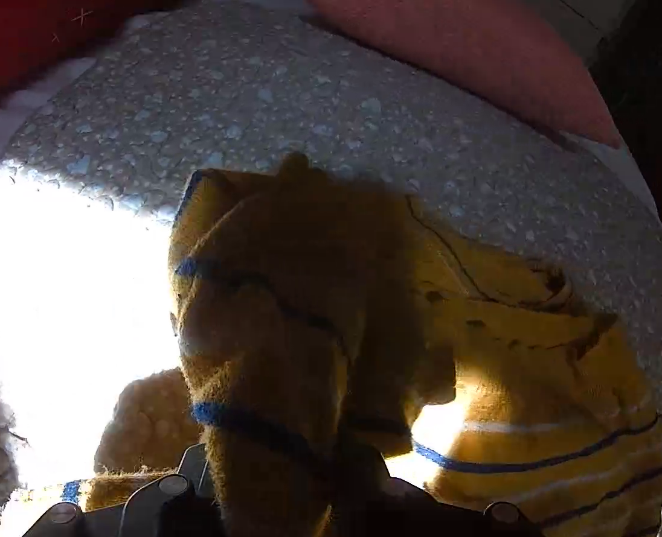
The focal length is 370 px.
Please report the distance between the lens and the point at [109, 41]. About 300mm.
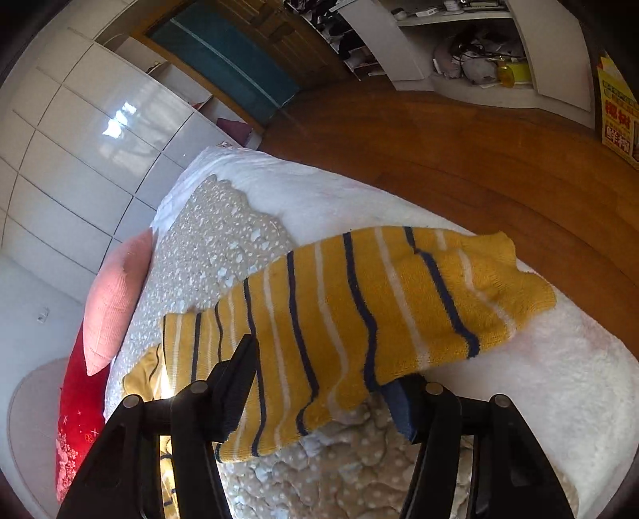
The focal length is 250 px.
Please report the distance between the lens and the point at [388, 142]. About 1015mm.
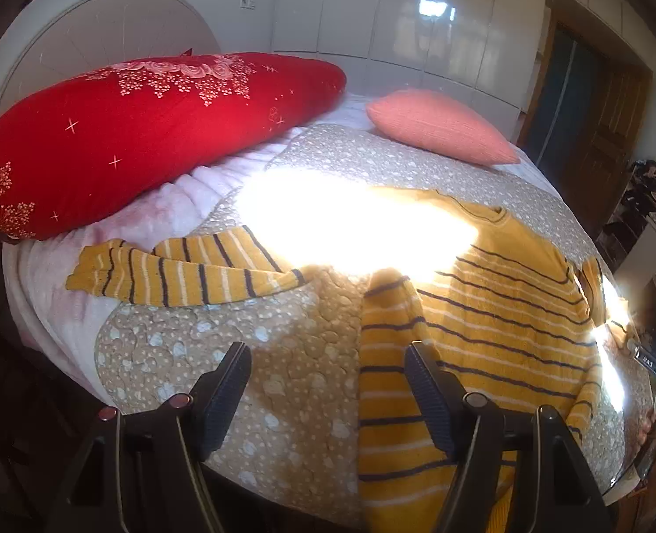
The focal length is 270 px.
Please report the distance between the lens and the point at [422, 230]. About 380mm.
